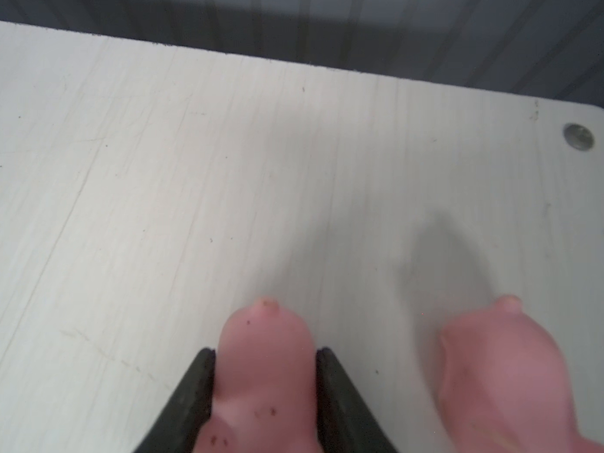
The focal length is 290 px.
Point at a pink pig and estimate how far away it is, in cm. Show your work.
Location: (505, 401)
Edge pixels: (453, 440), (567, 373)
Apparent span = sqrt((567 - 453)**2 + (440 - 373)**2) = 132 px
Real span ~ 3.5 cm
Distance = focal length * real span / apparent span = 290 * 3.5 / 132 = 7.7 cm
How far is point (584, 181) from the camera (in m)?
0.12
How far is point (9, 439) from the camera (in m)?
0.10
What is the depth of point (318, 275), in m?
0.12
